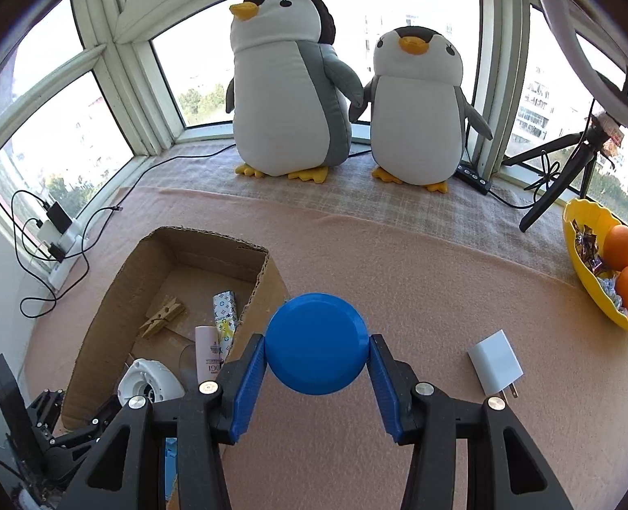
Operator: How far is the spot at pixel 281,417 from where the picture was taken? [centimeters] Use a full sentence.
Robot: The camera is separated from the spot at pixel 281,417 by 16.9 centimeters.
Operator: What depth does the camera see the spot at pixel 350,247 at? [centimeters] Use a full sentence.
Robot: The spot at pixel 350,247 is at a depth of 26.1 centimeters.
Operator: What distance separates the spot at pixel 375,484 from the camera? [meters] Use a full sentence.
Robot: The spot at pixel 375,484 is at a depth of 0.126 meters.
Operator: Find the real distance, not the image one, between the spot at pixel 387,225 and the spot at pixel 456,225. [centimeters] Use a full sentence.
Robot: As the crow flies, the spot at pixel 387,225 to the spot at pixel 456,225 is 8.7 centimeters.
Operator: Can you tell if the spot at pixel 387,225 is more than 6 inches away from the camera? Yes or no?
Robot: Yes
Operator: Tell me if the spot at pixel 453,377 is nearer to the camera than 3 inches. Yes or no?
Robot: No
